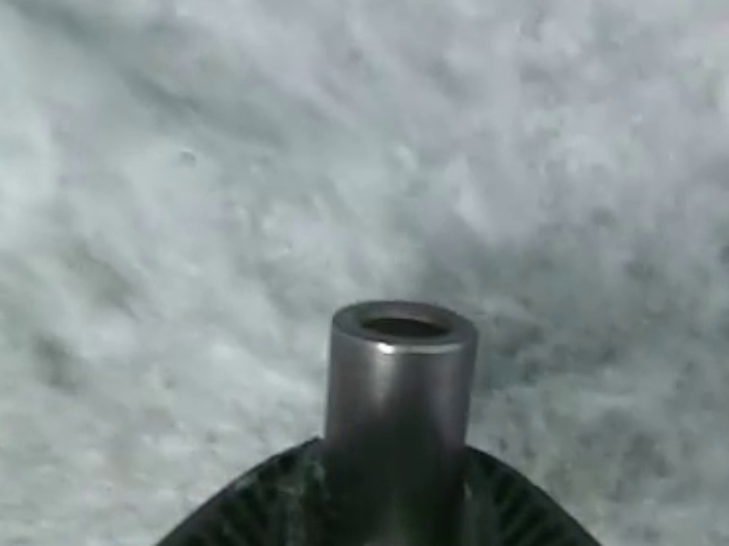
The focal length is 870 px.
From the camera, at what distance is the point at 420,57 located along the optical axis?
0.412 ft

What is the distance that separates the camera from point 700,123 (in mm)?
125

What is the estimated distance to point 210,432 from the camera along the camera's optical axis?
5.42 inches

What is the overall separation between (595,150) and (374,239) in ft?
0.12

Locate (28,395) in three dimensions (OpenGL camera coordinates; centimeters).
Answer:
(-5.1, -1.9, -13.8)

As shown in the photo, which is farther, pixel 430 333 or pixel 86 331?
pixel 86 331

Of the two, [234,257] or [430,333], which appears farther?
[234,257]

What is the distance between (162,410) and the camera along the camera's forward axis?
0.451 feet

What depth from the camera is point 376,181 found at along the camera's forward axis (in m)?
0.13

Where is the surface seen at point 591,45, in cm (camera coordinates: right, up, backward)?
(3.2, 3.2, -12.4)

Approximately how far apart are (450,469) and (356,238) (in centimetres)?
3.9

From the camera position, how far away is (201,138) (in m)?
0.13

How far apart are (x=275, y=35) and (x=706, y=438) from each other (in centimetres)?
8.9

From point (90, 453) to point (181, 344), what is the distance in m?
0.02

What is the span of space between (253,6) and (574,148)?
0.161 ft

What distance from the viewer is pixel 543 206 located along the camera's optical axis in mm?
128

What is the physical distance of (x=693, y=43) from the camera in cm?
12.3

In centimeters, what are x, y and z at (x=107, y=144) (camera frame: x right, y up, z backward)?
(-3.6, 1.8, -13.0)

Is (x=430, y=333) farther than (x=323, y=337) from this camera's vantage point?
No

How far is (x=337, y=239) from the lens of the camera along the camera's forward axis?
0.429 ft

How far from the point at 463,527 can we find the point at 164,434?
5.2 cm
